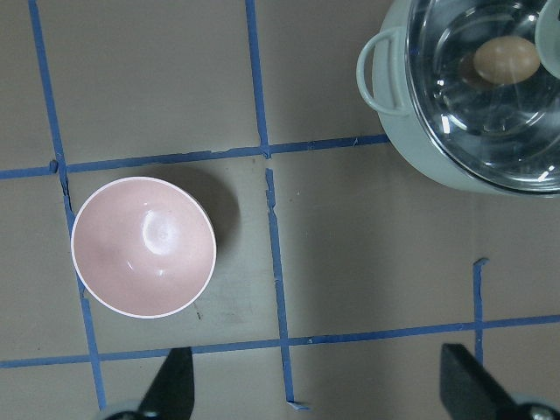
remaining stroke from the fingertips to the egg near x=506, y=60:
9.0 inches
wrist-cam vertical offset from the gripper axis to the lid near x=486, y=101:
up: 5.6 inches
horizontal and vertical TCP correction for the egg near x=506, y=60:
right: 7.6 inches and up: 6.8 inches
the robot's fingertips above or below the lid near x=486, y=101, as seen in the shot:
below
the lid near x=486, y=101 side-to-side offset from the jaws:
right: 7.6 inches
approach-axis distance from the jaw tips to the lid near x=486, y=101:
10.2 inches
